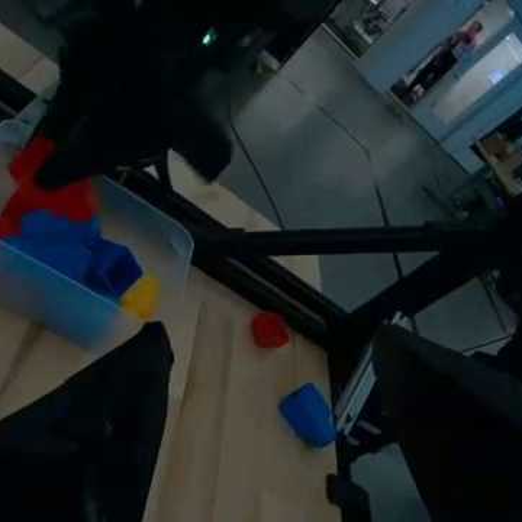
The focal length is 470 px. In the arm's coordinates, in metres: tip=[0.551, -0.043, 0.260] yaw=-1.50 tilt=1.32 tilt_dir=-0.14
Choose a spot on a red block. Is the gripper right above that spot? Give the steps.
Red block: at (267, 325)
Going straight down, the gripper lands: below the image
Error right in the image ≈ 0.207 m
Error up in the image ≈ 0.291 m
Image right, in the arm's axes = (cos(yaw), sin(yaw)) = (cos(-1.50), sin(-1.50)) = (0.071, -0.997)
Image up, in the arm's axes = (-sin(yaw), cos(yaw)) = (0.997, 0.071)
Move = error right × image right + error up × image up = 0.207 × (0.071, -0.997) + 0.291 × (0.997, 0.071) = (0.305, -0.186) m
New position = tip + move = (0.551, -0.043) + (0.305, -0.186) = (0.856, -0.229) m
Length of the move = √(0.305² + (-0.186)²) = 0.357 m
Lined up (within 0.02 m)? 0.357 ≥ 0.02, so no
